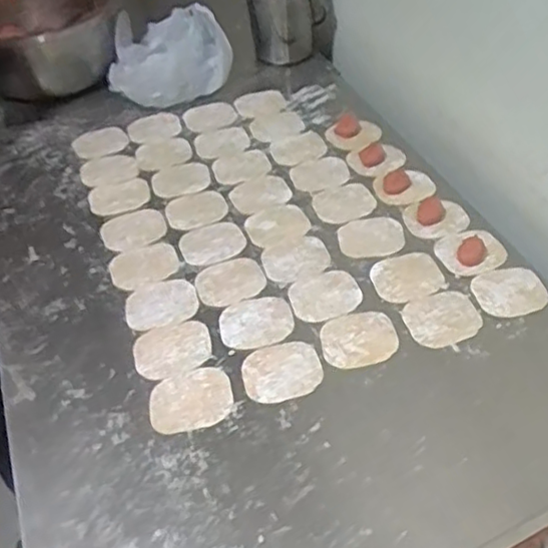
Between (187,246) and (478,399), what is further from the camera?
(187,246)

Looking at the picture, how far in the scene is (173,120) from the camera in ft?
3.547

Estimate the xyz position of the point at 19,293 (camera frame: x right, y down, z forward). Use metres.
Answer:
(-0.307, 0.025, 0.835)

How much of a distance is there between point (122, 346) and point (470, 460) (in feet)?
1.279

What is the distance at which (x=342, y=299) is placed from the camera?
765mm

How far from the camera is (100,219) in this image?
914 millimetres

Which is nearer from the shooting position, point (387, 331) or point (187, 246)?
point (387, 331)

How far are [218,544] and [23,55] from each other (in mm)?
968

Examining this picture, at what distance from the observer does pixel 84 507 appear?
0.602 metres

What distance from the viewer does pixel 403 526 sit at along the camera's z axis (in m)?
0.555

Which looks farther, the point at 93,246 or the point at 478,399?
the point at 93,246

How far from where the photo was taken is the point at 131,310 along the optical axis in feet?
2.611

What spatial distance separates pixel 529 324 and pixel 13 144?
82.3 centimetres

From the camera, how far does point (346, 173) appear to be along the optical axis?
3.095ft

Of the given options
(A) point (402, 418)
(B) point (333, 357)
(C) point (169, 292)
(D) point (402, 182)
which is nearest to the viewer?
(A) point (402, 418)

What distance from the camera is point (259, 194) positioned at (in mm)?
933

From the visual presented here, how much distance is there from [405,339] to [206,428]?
0.755ft

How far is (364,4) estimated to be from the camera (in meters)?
1.212

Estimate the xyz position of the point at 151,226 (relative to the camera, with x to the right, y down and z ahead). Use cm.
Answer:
(-16.0, -6.1, 90.4)

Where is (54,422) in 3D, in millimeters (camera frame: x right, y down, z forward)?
(-221, 150, 680)

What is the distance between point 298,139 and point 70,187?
0.337 metres

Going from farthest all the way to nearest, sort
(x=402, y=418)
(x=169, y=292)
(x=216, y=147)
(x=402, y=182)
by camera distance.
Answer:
(x=216, y=147) > (x=402, y=182) > (x=169, y=292) > (x=402, y=418)

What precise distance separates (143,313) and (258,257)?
0.156 metres
